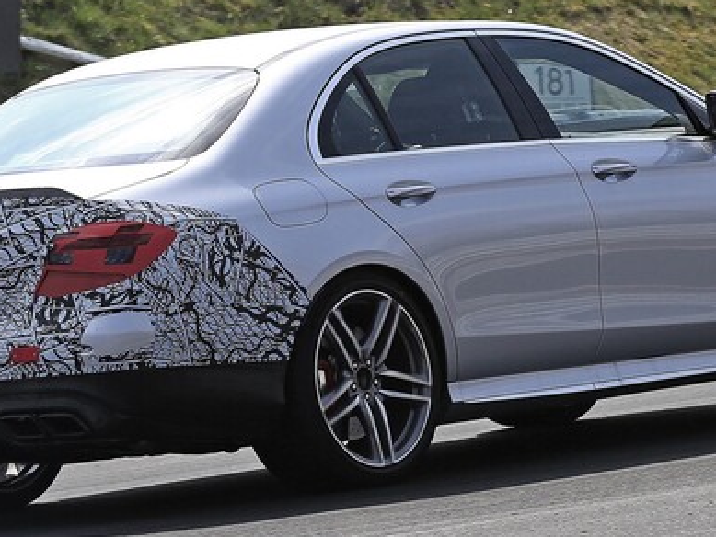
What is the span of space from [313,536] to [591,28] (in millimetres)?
27437

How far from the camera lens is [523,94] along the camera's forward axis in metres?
18.7

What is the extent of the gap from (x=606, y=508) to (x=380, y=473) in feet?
4.07

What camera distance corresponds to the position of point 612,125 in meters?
19.1

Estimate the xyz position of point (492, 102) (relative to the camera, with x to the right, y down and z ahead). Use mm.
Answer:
(464, -575, 18512)

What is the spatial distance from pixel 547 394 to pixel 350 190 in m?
1.33

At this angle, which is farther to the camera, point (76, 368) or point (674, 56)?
point (674, 56)

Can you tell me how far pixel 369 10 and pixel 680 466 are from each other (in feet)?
75.4

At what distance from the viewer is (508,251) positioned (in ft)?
58.6

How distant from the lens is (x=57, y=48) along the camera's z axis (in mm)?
36141

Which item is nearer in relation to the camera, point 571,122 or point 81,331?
point 81,331

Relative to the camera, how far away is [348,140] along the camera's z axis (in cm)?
1752

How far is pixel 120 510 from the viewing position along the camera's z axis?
17.8 metres

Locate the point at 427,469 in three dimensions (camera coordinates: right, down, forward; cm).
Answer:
(24, 70, 1862)

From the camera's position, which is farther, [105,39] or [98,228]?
[105,39]

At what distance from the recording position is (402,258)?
17.2m

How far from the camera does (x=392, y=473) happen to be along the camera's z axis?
17.2 meters

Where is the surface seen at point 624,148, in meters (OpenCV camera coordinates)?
(0.94, -0.43, 18.93)

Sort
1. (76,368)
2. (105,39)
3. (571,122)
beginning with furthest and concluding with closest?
1. (105,39)
2. (571,122)
3. (76,368)

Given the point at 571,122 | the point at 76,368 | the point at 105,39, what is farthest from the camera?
the point at 105,39

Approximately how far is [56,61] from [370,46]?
18.5m

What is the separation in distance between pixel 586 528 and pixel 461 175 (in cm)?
270

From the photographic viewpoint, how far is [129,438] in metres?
16.1
